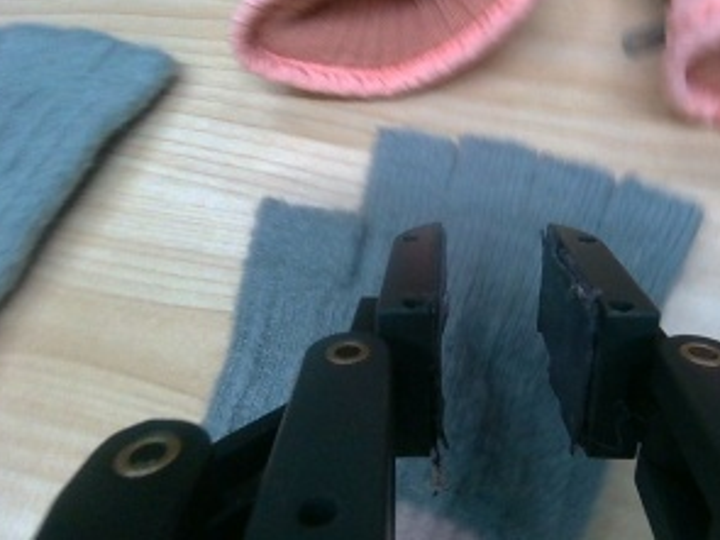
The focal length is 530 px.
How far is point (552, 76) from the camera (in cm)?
18.0
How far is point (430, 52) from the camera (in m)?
0.166
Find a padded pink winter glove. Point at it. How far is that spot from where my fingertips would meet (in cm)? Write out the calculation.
Where the fingertips would meet: pixel (482, 277), depth ≈ 11.2 cm
Padded pink winter glove: pixel (364, 23), depth ≈ 16.1 cm
Ahead = object depth − fingertip depth = 16.1 − 11.2 = 4.9 cm
Right of the fingertips ≈ -3.2 cm
Down from the fingertips ≈ -7.4 cm
Distance = √(ahead² + right² + down²) = √(4.9² + (-3.2)² + (-7.4)²) = 9.4 cm
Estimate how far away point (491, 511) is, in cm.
11.9
